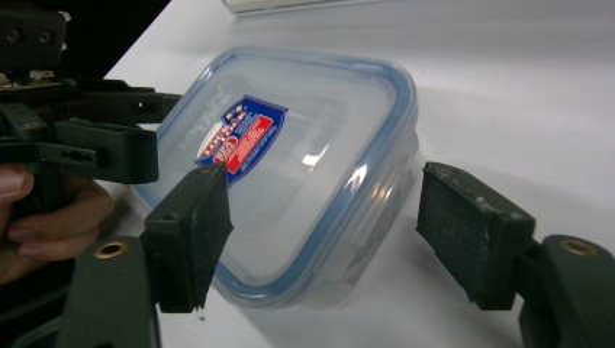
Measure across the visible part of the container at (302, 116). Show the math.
Physical span ≈ 12.2 cm
Opposite edges: (177, 105), (390, 228)
Span in the image = √((390 − 177)² + (228 − 105)²) = 246 px
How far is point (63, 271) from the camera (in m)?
0.203
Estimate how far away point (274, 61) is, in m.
0.149
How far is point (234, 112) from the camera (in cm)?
14.5
